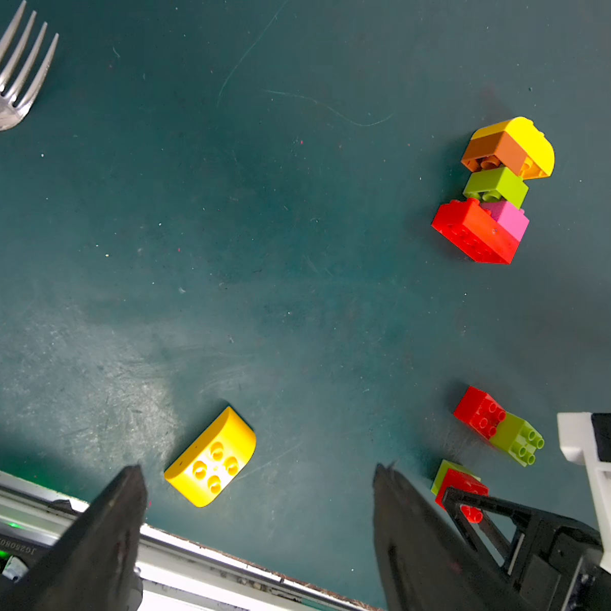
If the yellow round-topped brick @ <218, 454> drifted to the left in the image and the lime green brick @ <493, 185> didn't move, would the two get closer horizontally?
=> No
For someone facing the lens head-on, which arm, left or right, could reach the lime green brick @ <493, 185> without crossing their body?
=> Left
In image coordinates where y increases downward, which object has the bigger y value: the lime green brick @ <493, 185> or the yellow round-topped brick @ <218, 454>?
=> The yellow round-topped brick
